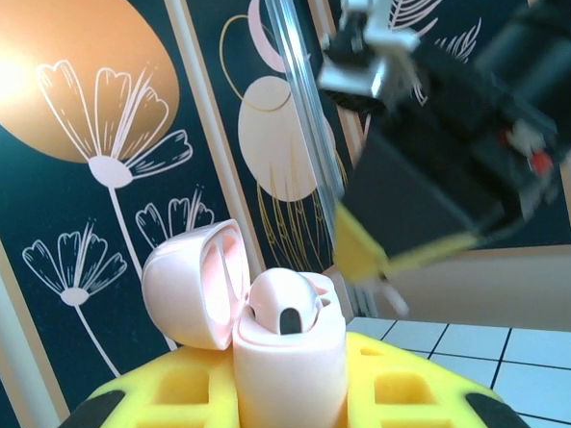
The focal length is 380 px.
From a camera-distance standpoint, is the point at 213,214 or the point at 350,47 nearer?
the point at 350,47

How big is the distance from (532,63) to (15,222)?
477 millimetres

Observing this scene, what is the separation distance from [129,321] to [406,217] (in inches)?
17.40

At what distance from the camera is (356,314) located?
857 millimetres

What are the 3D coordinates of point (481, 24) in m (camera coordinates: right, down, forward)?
(0.306, -0.295, 0.581)

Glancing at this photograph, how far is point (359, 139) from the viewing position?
0.769m

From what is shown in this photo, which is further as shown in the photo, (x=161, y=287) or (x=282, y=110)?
(x=282, y=110)

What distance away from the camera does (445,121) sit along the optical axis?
0.144 metres

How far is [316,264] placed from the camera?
789 mm

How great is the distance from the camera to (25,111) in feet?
1.417

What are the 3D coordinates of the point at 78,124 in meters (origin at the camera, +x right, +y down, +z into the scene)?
(-0.258, -0.112, 0.473)

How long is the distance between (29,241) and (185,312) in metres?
0.444

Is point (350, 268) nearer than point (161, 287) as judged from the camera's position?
No

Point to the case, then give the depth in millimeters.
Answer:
[292,368], 58 millimeters

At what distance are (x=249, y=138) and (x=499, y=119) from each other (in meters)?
0.590

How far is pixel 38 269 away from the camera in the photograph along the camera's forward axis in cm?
42.4

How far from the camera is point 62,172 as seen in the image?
0.453 meters

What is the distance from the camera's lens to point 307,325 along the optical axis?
0.063 metres
